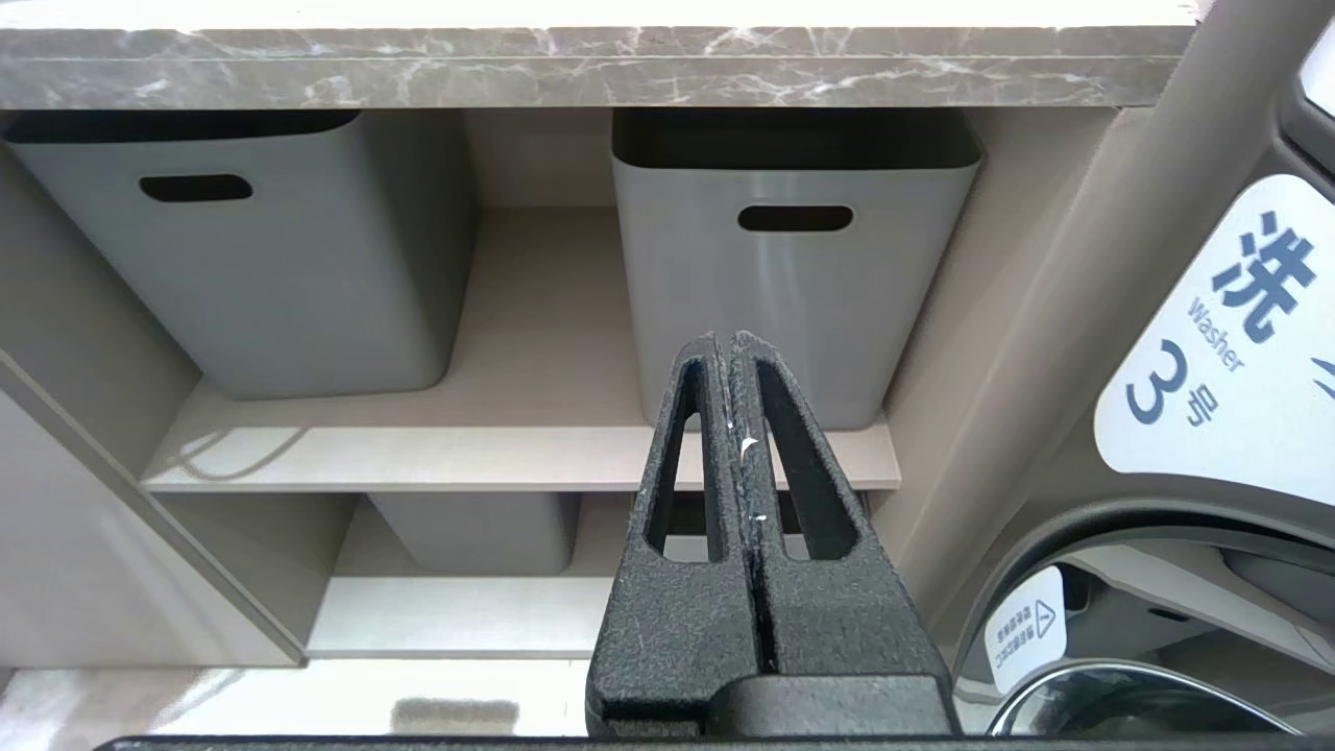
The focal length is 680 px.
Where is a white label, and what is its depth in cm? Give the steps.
Position in the image: (1026, 624)
Opposite edges: (1007, 597), (1049, 662)
Size in pixels = sqrt((1049 - 1007)**2 + (662 - 597)**2) = 77 px
Physical size ~ 4.6 cm
Depth = focal length * physical size / size in pixels = 680 * 4.6 / 77 = 40.6 cm
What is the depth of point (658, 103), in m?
0.31
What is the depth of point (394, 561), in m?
1.01
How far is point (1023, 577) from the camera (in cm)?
41.0
